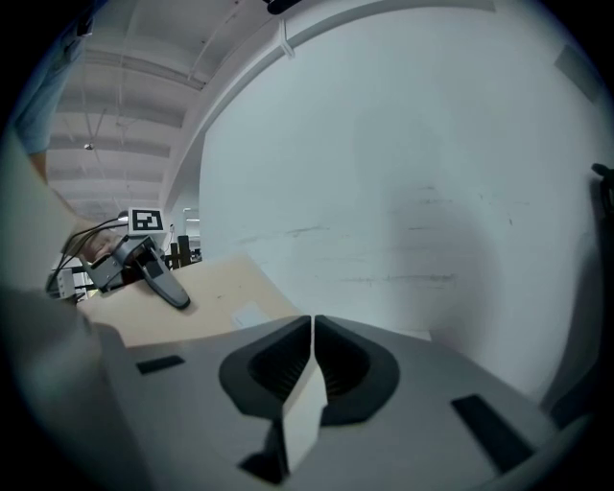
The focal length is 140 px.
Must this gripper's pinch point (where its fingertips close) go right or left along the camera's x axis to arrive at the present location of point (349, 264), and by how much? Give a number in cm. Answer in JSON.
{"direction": "right", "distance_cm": 11.5}

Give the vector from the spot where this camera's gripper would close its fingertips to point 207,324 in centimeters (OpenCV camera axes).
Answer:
(-12.5, 5.2, 4.4)

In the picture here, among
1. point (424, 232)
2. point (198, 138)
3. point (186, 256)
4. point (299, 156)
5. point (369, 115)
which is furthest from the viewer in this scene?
point (186, 256)

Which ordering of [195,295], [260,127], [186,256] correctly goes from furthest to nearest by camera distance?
[186,256] → [260,127] → [195,295]

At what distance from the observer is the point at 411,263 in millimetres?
299

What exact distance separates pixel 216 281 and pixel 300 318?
0.184 m

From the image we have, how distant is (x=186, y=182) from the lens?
1.856 m

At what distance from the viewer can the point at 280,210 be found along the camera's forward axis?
0.503 meters

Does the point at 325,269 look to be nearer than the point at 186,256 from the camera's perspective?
Yes

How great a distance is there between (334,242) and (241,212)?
1.576 ft

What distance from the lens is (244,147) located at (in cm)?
62.3

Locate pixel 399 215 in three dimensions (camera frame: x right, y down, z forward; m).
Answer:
(0.213, -0.067, 0.308)

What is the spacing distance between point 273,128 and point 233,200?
0.398 metres

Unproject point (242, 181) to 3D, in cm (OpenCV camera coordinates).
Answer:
(-32.5, -29.9, 63.1)

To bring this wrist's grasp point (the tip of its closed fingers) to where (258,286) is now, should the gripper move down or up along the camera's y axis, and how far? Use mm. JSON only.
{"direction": "down", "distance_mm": 26}

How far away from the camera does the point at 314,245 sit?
1.435 ft

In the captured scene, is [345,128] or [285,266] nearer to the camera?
[345,128]

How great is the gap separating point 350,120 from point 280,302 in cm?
51.7

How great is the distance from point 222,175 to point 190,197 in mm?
3896

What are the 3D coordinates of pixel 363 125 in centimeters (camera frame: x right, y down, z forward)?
(15.1, -33.6, 32.9)

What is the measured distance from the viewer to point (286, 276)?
1.658ft

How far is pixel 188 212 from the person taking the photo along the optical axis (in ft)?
12.638

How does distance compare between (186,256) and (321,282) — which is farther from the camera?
(186,256)

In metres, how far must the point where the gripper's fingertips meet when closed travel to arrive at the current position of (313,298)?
0.366

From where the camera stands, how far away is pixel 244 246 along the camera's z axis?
2.100 ft

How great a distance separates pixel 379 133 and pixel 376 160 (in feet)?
0.269

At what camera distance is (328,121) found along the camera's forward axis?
38.2 centimetres
